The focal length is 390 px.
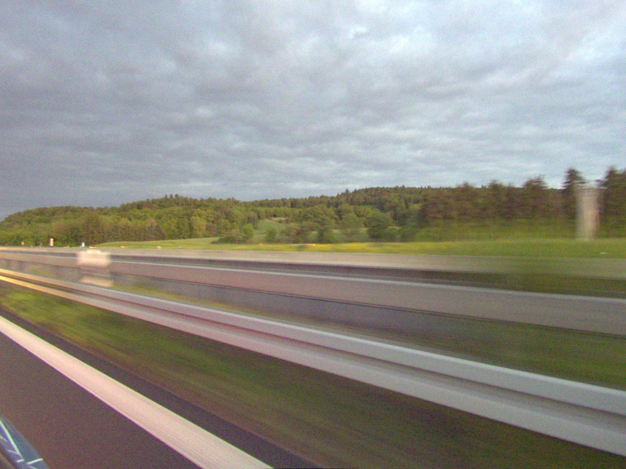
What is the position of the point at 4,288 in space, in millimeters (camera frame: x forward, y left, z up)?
(12488, 9829, -1665)

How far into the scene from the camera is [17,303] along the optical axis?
29.4 feet

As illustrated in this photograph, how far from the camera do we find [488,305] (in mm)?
9574

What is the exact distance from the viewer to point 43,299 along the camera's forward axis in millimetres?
9266

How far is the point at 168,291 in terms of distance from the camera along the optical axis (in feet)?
41.1

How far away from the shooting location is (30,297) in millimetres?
9717

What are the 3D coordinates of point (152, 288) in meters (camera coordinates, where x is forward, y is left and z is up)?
(11.01, 4.50, -1.48)

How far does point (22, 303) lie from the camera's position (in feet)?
30.0

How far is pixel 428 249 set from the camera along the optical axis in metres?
41.8

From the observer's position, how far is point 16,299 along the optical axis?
9.31 metres

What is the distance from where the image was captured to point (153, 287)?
11.1 meters

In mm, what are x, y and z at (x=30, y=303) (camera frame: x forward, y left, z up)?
(9047, 6510, -1538)
